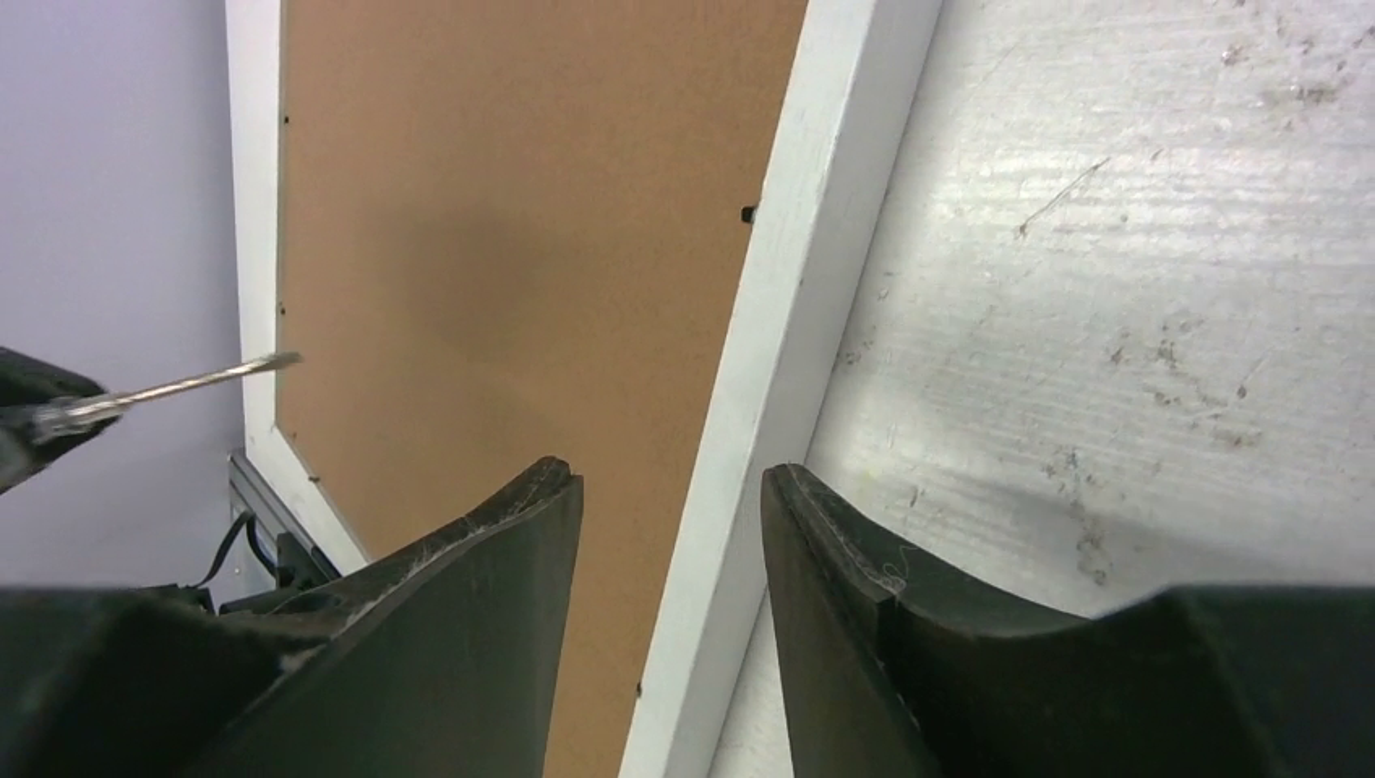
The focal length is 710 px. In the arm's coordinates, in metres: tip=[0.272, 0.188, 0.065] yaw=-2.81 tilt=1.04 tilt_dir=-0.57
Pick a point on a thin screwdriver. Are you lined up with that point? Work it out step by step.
Thin screwdriver: at (64, 417)
Going straight down, the gripper lands at: (837, 435)
Offset right in the image ≈ -0.130 m
Offset up in the image ≈ 0.006 m
Image right, in the arm's axes = (cos(yaw), sin(yaw)) = (cos(-2.81), sin(-2.81)) = (-0.946, -0.326)
Image up, in the arm's axes = (-sin(yaw), cos(yaw)) = (0.326, -0.946)
Move = offset right * image right + offset up * image up = -0.130 * (-0.946, -0.326) + 0.006 * (0.326, -0.946) = (0.125, 0.037) m
New position = tip + move = (0.272, 0.188) + (0.125, 0.037) = (0.397, 0.225) m
Length of the move = sqrt(0.125^2 + 0.037^2) = 0.130 m
Lined up (within 0.02 m)? 0.130 >= 0.02, so no
